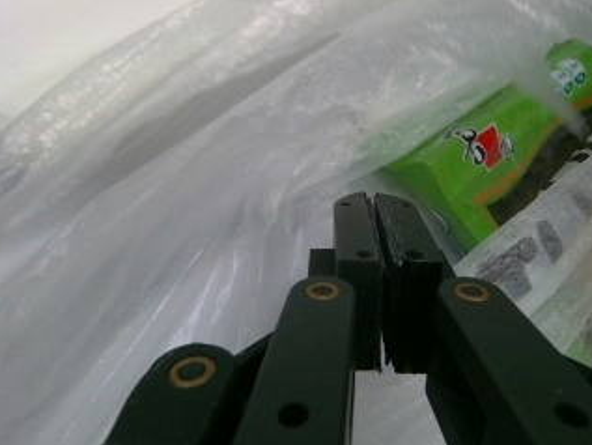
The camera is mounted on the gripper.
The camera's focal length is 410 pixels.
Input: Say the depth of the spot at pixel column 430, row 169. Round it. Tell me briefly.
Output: Depth: 11 centimeters.
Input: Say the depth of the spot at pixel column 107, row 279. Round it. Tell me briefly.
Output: Depth: 10 centimeters.
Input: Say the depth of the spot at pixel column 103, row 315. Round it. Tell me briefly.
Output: Depth: 10 centimeters.
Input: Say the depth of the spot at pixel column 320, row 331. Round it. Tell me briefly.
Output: Depth: 6 centimeters.
